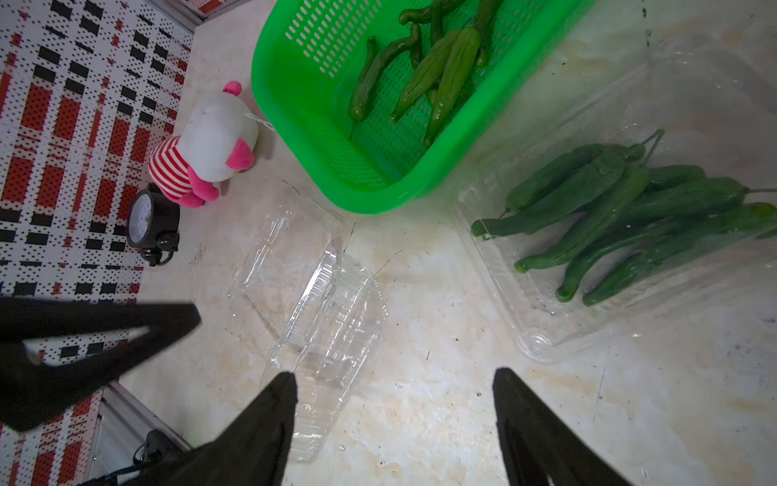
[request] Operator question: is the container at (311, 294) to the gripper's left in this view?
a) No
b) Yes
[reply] b) Yes
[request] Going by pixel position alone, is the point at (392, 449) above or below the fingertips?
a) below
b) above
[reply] a) below
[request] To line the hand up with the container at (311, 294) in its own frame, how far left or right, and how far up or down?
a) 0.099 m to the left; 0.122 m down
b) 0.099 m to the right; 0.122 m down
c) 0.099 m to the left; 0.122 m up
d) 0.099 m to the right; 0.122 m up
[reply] a) 0.099 m to the left; 0.122 m down
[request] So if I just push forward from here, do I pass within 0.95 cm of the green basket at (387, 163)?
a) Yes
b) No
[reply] b) No
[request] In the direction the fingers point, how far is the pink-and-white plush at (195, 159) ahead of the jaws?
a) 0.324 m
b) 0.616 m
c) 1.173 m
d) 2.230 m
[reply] a) 0.324 m
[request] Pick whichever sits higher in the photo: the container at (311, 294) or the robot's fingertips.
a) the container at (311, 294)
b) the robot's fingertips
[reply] a) the container at (311, 294)
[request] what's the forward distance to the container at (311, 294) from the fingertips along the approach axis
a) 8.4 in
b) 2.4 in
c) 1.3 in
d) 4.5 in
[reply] a) 8.4 in
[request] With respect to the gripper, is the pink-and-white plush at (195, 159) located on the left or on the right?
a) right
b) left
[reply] b) left
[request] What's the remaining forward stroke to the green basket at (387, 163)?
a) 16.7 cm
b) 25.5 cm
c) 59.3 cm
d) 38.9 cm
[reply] b) 25.5 cm
